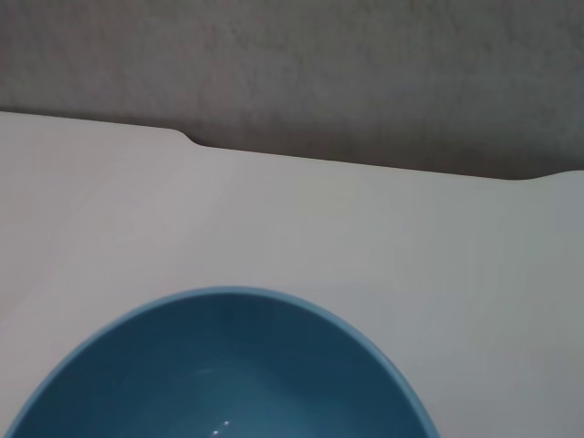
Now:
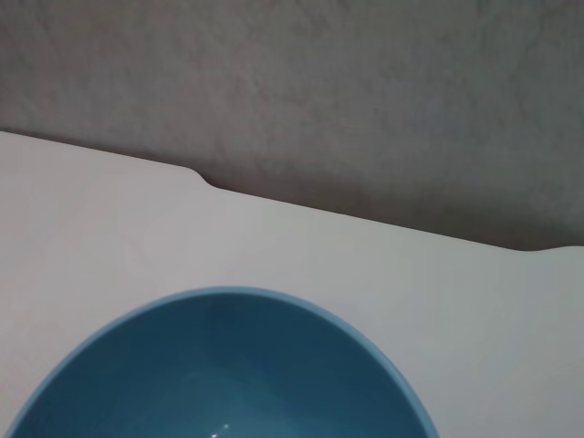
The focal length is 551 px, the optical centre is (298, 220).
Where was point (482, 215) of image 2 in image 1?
[476, 149]
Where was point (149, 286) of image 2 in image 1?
[141, 247]
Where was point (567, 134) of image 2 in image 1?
[557, 51]
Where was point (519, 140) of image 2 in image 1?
[509, 63]
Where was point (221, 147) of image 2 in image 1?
[205, 104]
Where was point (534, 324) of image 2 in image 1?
[534, 250]
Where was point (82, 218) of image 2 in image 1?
[70, 187]
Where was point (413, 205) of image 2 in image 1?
[406, 145]
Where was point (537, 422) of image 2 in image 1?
[543, 345]
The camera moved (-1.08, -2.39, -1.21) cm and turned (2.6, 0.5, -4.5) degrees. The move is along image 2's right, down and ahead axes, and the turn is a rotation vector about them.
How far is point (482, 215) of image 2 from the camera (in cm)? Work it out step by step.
Same point in image 1: (476, 149)
Lens distortion: small
Corrected for the turn = (476, 149) rotated by (-2.6, -0.5, 4.5) degrees = (474, 188)
Parallax in y = 188 - 215 = -27 px
Pixels from centre = 188 - 220 = -32 px
Depth = (focal length × move down - pixels from centre × move ahead) / parallax = (551 × (-2.39) - (-32) × (-1.21)) / (-27) = (-1316.89 - 38.72) / (-27) = -1355.61 / (-27) = 50.2 cm
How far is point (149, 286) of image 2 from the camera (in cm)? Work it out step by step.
Same point in image 1: (141, 247)
Lens distortion: small
Corrected for the turn = (141, 247) rotated by (-2.6, -0.5, 4.5) degrees = (133, 260)
Parallax in y = 260 - 286 = -26 px
Pixels from centre = 260 - 220 = 40 px
Depth = (focal length × move down - pixels from centre × move ahead) / parallax = (551 × (-2.39) - 40 × (-1.21)) / (-26) = (-1316.89 - (-48.4)) / (-26) = -1268.49 / (-26) = 48.8 cm
